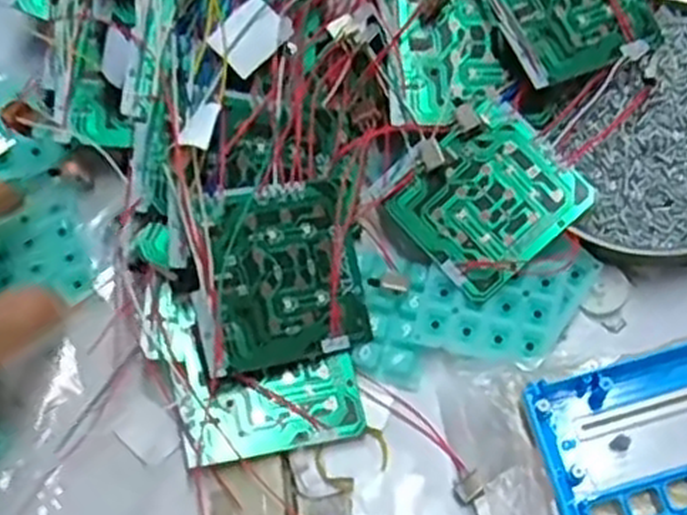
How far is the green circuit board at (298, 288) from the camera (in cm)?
35.1
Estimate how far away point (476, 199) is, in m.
0.37
